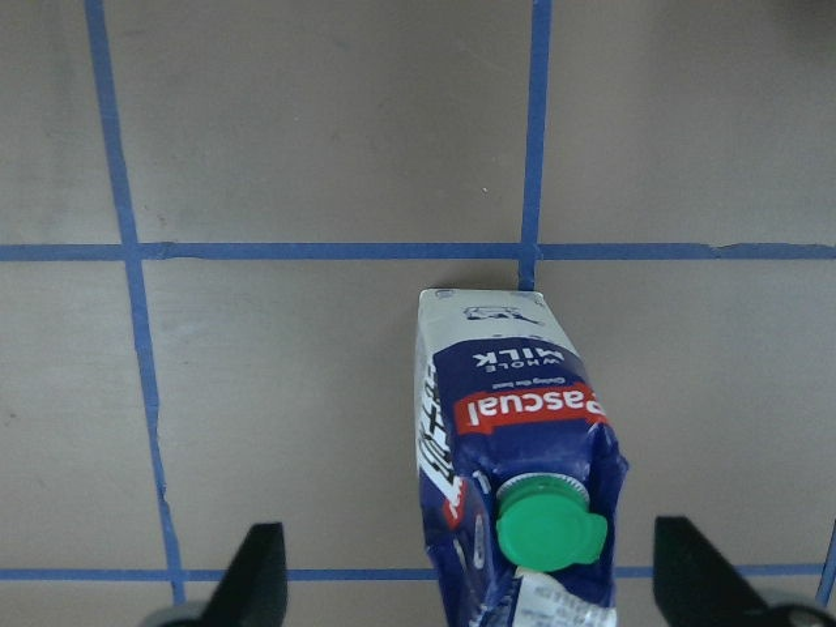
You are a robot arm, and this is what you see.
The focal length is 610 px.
aim check on the ribbed green plastic cap, tolerance 0.6 inches
True or false?
Answer: false
